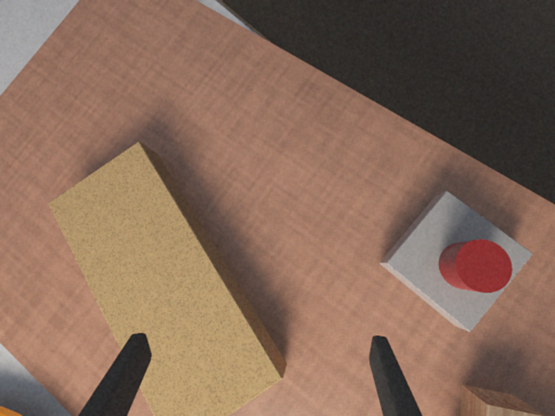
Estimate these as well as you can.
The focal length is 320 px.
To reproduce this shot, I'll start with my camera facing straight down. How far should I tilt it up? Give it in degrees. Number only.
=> 12
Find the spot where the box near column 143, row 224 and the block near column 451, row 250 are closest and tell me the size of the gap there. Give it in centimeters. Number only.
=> 9.5
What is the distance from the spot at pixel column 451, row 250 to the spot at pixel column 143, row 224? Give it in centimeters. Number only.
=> 20.3
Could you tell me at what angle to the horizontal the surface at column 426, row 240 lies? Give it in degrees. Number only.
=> 0
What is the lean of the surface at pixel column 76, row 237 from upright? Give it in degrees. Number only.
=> 90
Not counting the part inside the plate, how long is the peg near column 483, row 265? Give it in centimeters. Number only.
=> 2.5
